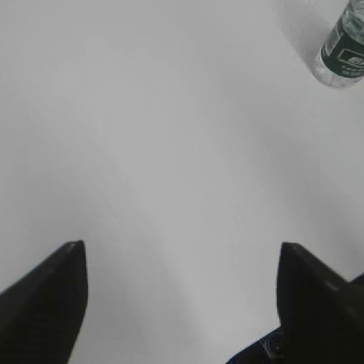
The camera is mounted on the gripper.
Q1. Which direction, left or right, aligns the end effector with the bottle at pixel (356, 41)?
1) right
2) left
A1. 1

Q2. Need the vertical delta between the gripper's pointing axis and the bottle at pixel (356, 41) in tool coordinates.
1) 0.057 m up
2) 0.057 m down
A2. 1

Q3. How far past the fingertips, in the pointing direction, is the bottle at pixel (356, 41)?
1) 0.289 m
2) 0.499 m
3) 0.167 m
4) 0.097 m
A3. 1

